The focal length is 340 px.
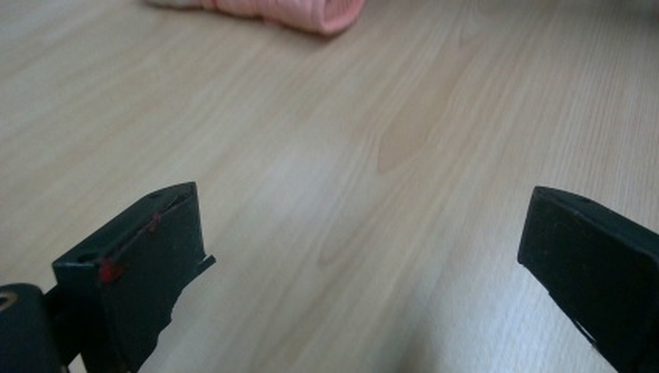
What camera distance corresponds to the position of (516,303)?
0.453 ft

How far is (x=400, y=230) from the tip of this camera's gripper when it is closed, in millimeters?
52

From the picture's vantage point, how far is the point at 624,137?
0.184 metres

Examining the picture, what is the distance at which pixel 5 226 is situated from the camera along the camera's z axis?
169 mm

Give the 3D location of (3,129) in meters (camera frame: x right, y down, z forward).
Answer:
(-0.202, -0.035, 0.208)

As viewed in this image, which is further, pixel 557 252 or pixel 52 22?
pixel 52 22

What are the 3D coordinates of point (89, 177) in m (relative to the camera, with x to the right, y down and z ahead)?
(-0.132, -0.005, 0.184)

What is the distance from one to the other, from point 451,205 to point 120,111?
207mm

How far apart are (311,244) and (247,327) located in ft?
0.144

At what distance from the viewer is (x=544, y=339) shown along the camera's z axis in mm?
130

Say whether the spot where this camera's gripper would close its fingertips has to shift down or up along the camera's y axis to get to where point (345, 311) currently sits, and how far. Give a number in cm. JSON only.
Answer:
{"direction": "down", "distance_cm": 4.4}

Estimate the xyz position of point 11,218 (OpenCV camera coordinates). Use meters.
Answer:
(-0.163, 0.016, 0.172)

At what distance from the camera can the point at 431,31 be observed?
246 millimetres

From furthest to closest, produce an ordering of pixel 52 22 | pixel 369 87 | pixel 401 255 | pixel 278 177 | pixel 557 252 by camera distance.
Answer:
pixel 52 22
pixel 369 87
pixel 278 177
pixel 401 255
pixel 557 252

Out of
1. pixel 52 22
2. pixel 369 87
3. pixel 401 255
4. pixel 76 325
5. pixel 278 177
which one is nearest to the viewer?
pixel 76 325

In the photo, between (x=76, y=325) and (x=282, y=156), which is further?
(x=282, y=156)

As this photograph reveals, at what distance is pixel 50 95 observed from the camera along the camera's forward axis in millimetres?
225

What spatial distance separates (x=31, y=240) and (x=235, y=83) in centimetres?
13.9

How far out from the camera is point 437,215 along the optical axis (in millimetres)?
162

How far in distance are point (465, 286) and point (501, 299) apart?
0.015 metres

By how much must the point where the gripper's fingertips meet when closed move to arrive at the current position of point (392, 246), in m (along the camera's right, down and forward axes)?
(0.019, 0.020, 0.041)

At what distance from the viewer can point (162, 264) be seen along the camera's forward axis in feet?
0.240

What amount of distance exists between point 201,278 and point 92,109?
147 mm

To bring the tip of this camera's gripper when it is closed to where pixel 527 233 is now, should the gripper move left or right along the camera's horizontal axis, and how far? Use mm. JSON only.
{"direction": "right", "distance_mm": 43}

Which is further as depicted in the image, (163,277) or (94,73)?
(94,73)

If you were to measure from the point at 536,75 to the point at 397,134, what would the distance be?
10.6 centimetres

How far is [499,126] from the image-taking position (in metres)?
0.192
